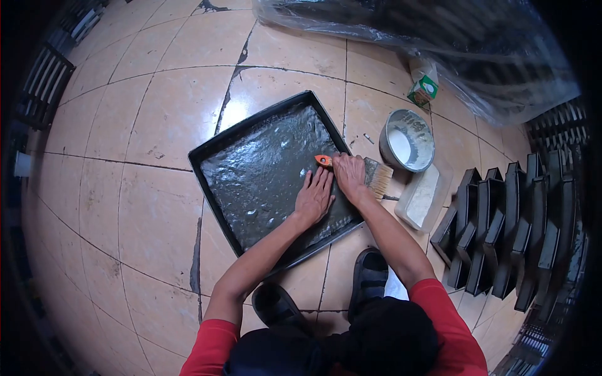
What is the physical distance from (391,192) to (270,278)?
1.542ft

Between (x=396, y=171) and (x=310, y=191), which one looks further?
(x=396, y=171)

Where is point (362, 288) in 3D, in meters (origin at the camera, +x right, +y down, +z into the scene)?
(0.185, 0.300, 0.505)

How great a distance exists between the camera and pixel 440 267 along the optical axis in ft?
1.954

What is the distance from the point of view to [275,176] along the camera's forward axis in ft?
1.826

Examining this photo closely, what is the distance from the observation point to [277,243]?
0.393 meters

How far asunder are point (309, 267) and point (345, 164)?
32.4cm

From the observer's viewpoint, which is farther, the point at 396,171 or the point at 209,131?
the point at 396,171

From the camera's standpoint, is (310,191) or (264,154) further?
(264,154)

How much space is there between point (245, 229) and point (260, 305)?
0.242m

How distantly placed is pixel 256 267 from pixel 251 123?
0.401m

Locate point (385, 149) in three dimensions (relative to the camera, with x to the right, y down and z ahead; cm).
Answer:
(25.7, -11.9, 53.7)

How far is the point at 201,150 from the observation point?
492 millimetres

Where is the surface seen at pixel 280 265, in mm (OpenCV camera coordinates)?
(-57, 214, 511)

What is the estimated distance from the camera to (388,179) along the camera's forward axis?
1.539 ft

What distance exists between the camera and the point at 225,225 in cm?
49.0

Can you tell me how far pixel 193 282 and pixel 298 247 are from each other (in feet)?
1.263

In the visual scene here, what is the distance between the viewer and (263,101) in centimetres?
56.3

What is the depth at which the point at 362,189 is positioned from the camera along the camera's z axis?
1.448 feet

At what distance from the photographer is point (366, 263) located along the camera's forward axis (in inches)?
20.88

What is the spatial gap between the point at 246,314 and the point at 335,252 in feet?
1.214
